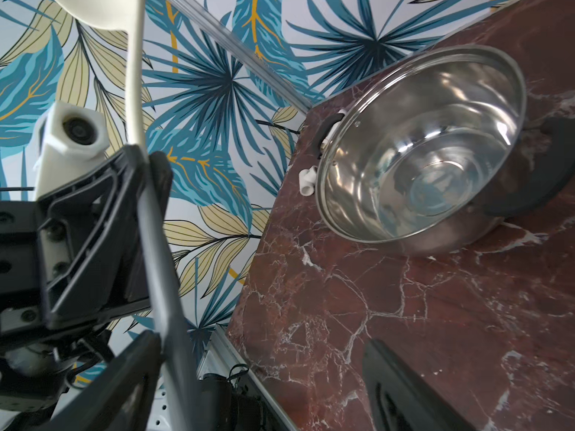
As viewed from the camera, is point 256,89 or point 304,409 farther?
point 256,89

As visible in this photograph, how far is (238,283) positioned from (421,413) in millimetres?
752

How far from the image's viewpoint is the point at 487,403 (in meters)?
0.28

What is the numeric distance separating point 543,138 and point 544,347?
181 mm

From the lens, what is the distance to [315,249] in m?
0.55

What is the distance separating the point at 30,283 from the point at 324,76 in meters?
0.79

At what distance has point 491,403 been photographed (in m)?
0.28

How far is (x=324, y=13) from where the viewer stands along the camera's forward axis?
57.6 centimetres

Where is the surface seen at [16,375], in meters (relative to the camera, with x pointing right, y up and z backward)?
(-0.203, -0.112, -0.169)

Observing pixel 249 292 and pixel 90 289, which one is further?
pixel 249 292

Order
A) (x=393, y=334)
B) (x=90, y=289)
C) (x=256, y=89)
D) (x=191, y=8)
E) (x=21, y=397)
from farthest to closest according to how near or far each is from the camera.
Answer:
(x=256, y=89) → (x=191, y=8) → (x=393, y=334) → (x=21, y=397) → (x=90, y=289)

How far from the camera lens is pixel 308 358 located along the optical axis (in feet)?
1.50

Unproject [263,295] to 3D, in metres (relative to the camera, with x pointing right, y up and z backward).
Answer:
(-0.063, -0.186, -0.627)

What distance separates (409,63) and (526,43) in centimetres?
16.6

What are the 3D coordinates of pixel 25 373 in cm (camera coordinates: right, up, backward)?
(-19.5, -11.0, -16.8)

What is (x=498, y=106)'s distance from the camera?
313 millimetres

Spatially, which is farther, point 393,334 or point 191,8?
point 191,8

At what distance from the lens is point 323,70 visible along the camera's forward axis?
0.72m

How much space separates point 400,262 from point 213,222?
512mm

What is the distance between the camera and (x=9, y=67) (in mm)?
451

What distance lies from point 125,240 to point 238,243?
677mm

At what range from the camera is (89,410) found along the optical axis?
2.25 inches

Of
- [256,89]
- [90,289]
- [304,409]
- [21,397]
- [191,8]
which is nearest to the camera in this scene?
[90,289]
